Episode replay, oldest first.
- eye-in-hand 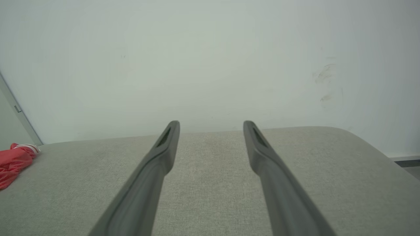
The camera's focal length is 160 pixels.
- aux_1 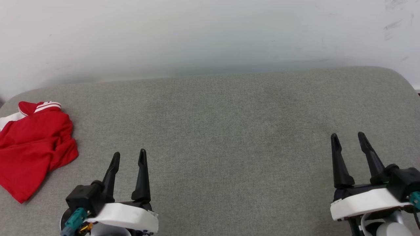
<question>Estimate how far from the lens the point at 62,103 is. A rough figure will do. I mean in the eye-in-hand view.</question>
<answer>Maybe 0.70 metres.</answer>
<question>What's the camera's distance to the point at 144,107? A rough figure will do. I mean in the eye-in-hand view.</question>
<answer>Its depth is about 0.67 metres.</answer>
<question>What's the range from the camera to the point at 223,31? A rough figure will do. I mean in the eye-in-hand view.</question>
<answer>Roughly 0.53 metres.</answer>
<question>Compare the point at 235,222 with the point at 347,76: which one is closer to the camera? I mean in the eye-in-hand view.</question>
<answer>The point at 235,222.</answer>
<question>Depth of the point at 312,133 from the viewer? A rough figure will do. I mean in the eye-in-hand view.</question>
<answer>I'd say 0.43 metres.</answer>
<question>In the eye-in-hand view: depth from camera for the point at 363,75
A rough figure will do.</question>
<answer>It's 0.55 metres away.</answer>
